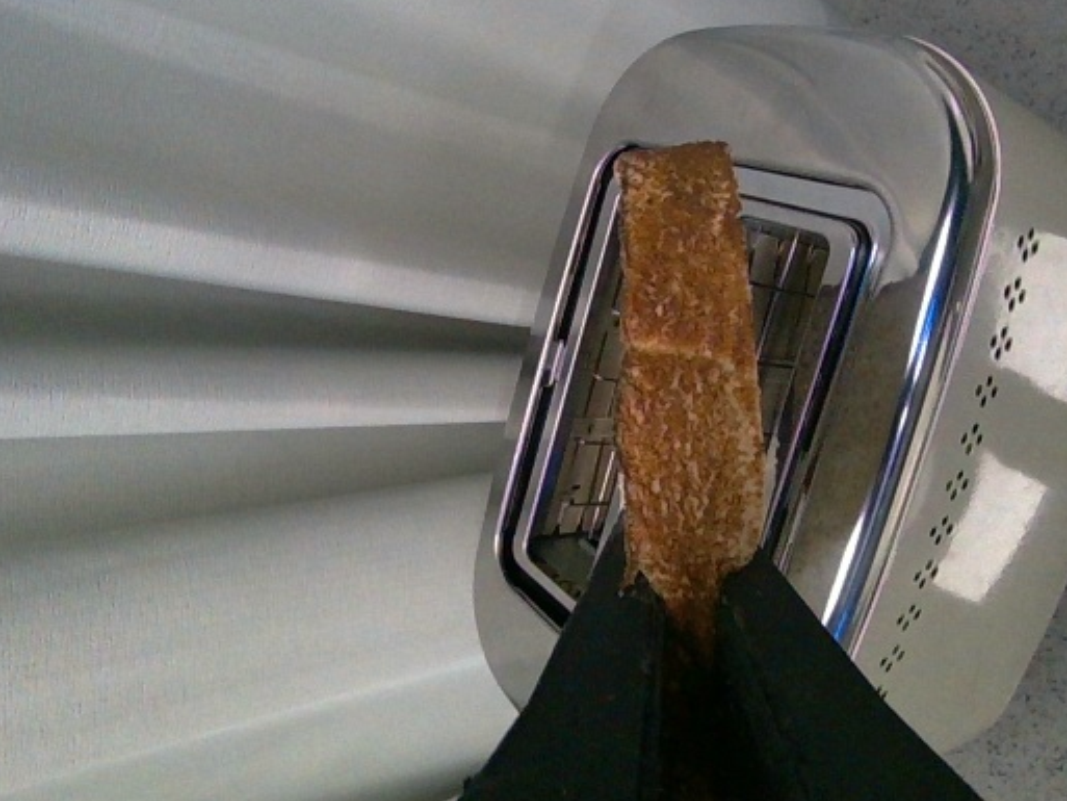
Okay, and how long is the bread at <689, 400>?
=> 0.05 metres.
